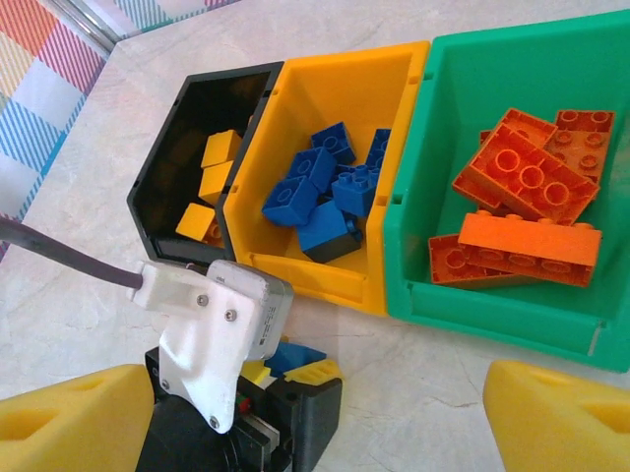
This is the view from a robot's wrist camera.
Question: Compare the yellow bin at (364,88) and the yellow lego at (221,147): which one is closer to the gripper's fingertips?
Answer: The yellow bin

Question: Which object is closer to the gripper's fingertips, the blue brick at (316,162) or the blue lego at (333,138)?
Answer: The blue brick

